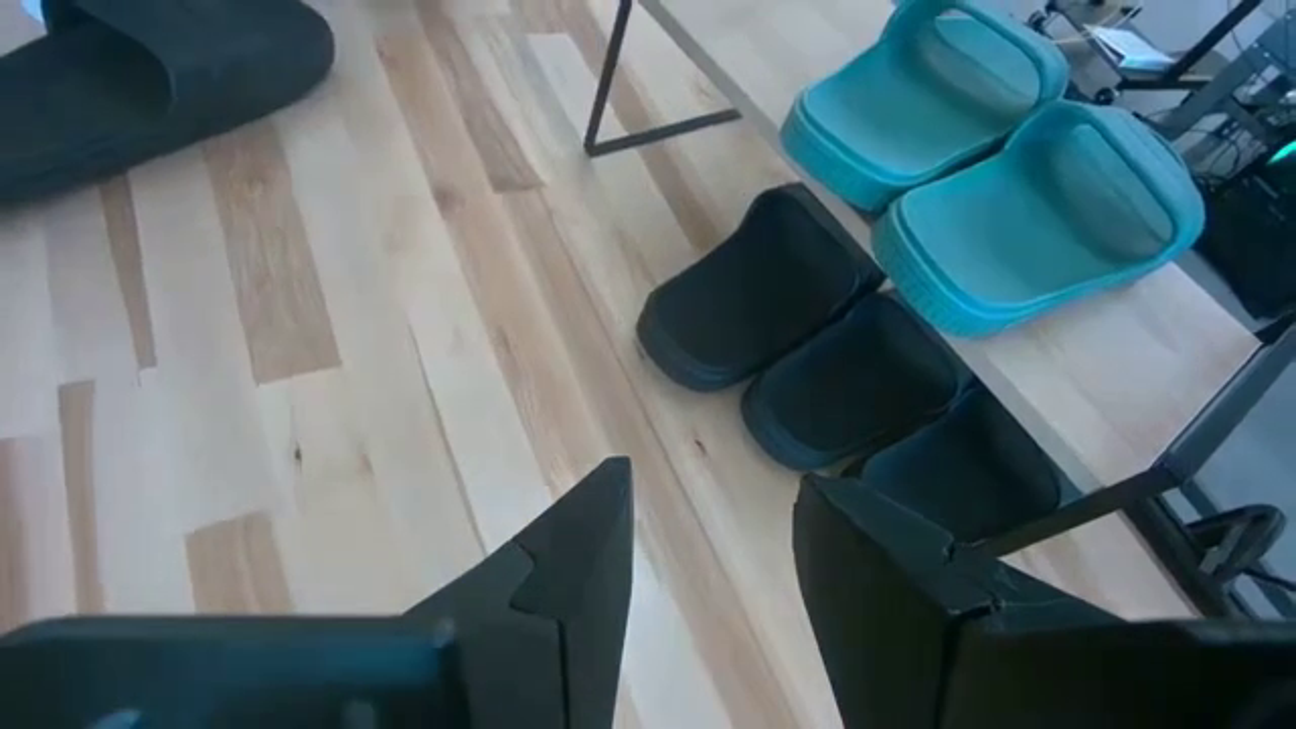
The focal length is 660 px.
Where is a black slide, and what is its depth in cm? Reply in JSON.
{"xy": [784, 274], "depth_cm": 47.1}
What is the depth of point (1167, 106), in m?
2.79
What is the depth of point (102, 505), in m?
0.32
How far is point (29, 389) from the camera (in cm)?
33.6
